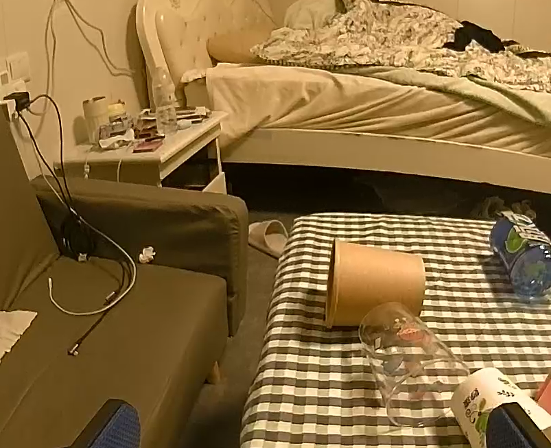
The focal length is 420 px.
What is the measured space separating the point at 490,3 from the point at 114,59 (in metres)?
2.361

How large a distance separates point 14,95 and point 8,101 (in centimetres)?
3.0

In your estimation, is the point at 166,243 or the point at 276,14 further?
the point at 276,14

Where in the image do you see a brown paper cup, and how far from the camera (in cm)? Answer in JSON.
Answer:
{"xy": [374, 280], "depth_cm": 37.5}

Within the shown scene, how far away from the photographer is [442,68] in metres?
1.391

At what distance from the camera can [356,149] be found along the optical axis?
58.29 inches

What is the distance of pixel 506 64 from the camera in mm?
1469

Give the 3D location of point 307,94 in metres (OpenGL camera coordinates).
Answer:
(0.106, 0.469, -1.473)

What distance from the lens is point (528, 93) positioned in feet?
4.092

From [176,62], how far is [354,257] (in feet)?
4.655

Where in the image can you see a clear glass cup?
[412, 370]

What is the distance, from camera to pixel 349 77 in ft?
4.723

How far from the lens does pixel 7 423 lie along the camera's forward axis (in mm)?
531

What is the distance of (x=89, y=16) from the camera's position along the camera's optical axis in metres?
1.202

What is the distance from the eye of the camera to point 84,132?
1284 millimetres

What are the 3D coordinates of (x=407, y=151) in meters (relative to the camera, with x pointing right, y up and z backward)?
(0.460, 0.264, -1.436)

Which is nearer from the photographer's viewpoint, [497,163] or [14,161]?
[14,161]

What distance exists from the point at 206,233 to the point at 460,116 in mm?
994

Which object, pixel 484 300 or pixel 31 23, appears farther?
pixel 31 23
